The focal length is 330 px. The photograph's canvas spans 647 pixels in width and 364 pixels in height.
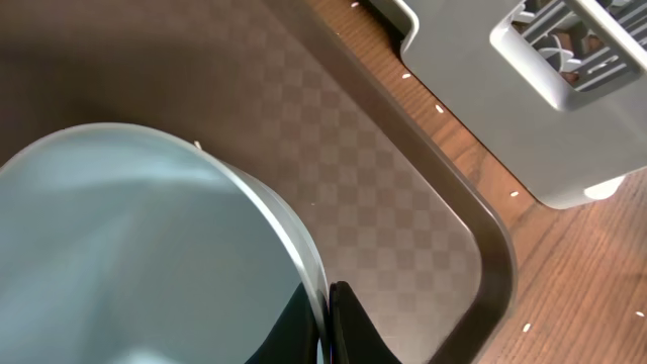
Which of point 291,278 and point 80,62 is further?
point 80,62

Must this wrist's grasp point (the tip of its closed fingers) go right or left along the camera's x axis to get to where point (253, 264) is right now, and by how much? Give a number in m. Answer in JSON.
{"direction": "left", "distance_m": 0.028}

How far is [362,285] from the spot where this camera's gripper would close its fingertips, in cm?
10.0

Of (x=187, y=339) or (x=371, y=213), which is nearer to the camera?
(x=187, y=339)

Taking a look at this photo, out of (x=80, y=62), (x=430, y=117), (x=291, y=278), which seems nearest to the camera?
(x=291, y=278)

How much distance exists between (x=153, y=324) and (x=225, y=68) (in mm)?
145

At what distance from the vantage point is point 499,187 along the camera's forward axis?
232mm

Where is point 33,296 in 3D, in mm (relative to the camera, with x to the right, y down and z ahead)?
(-107, 42, 119)

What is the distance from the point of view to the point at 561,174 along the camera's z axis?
8.30 inches

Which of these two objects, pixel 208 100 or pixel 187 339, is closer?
pixel 187 339

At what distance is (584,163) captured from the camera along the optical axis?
0.641ft

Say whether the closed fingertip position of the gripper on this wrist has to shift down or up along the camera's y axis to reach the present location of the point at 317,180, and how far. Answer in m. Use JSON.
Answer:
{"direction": "up", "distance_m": 0.035}

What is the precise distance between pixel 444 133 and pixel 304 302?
7.41 inches

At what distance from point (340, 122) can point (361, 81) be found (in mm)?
35

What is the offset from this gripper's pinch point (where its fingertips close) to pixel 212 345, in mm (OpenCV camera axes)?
(-46, 34, 41)

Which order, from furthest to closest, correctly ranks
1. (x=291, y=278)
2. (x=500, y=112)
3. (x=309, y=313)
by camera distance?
(x=500, y=112), (x=291, y=278), (x=309, y=313)

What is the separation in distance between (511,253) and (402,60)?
0.490 feet

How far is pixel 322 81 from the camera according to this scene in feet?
0.708

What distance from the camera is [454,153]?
0.753 ft

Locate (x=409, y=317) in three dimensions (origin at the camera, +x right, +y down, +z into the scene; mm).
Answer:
(49, 79, 191)

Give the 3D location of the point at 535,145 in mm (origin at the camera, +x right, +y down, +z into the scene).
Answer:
(135, -24, 210)

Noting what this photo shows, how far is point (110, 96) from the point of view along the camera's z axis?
0.181m

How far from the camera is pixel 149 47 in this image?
19.3 cm

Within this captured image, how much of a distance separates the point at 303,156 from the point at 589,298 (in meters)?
0.224

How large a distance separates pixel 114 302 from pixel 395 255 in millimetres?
145

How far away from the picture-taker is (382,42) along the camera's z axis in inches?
9.32

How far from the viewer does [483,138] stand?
9.15 inches
